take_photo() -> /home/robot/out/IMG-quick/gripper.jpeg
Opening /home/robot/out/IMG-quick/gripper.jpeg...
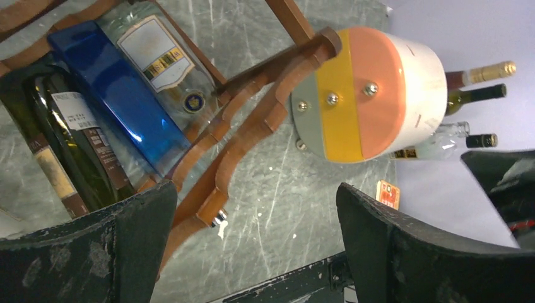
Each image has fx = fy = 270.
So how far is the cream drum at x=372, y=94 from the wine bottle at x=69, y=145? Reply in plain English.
As the crow flies, the cream drum at x=372, y=94 to the wine bottle at x=69, y=145 is 16.2 inches.

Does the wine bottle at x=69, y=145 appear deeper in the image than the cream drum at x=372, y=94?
no

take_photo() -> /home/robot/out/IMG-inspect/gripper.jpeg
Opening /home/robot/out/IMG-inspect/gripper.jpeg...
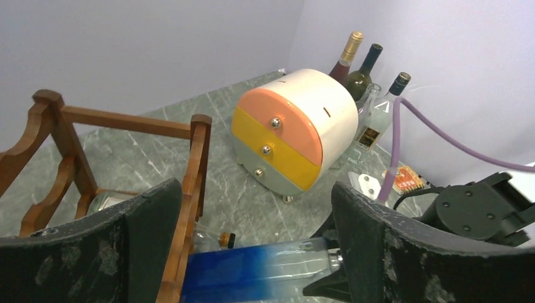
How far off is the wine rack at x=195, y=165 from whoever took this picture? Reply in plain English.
The wine rack at x=195, y=165 sits 14.3 inches from the camera.

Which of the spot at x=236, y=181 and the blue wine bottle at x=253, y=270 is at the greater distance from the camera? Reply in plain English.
Between the spot at x=236, y=181 and the blue wine bottle at x=253, y=270, the greater distance from the camera belongs to the spot at x=236, y=181.

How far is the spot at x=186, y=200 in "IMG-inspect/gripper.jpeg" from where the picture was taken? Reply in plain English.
The spot at x=186, y=200 in "IMG-inspect/gripper.jpeg" sits 12.3 inches from the camera.

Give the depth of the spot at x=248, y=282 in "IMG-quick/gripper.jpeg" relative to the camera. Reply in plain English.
By my estimate, the spot at x=248, y=282 in "IMG-quick/gripper.jpeg" is 20.5 inches from the camera.

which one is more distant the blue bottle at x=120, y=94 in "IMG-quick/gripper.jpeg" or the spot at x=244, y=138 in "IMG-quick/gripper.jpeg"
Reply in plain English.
Of the blue bottle at x=120, y=94 in "IMG-quick/gripper.jpeg" and the spot at x=244, y=138 in "IMG-quick/gripper.jpeg", the one farther from the camera is the blue bottle at x=120, y=94 in "IMG-quick/gripper.jpeg".

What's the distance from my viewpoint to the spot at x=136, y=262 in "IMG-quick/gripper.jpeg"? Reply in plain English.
Along the camera's viewing axis, the spot at x=136, y=262 in "IMG-quick/gripper.jpeg" is 4.1 inches out.

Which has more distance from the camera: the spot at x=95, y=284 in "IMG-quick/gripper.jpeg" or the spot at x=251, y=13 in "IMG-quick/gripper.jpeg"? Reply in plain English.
From the camera's viewpoint, the farther of the spot at x=251, y=13 in "IMG-quick/gripper.jpeg" and the spot at x=95, y=284 in "IMG-quick/gripper.jpeg" is the spot at x=251, y=13 in "IMG-quick/gripper.jpeg".

